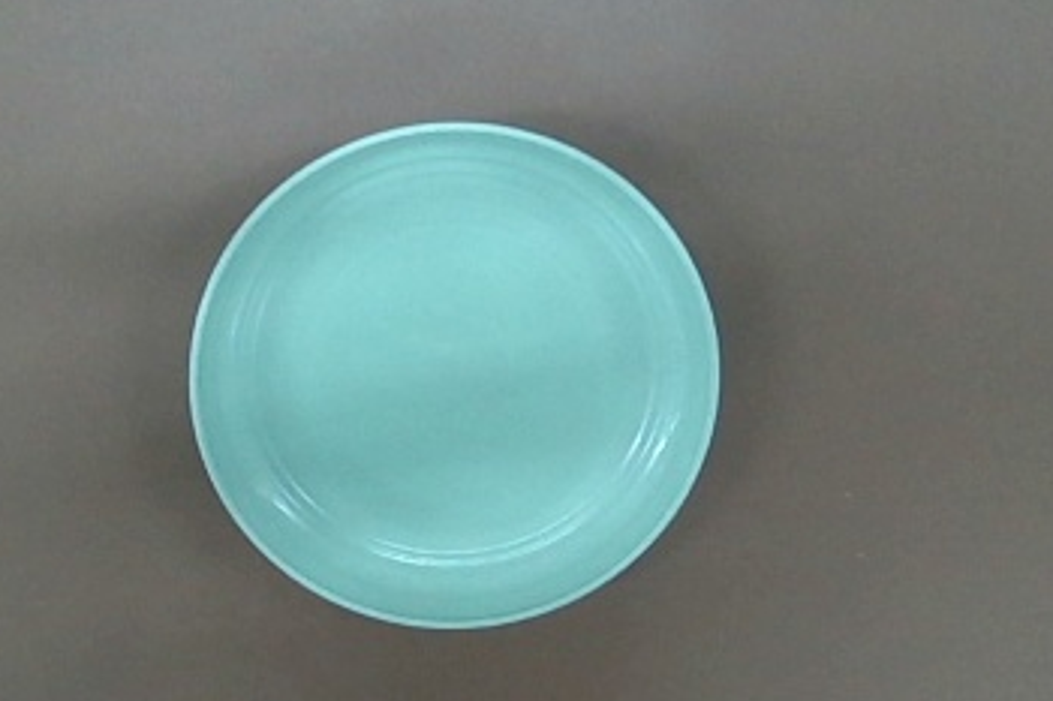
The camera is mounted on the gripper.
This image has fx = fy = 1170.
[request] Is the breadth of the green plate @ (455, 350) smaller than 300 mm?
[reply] yes
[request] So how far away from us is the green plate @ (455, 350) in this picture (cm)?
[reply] Its depth is about 45.2 cm.
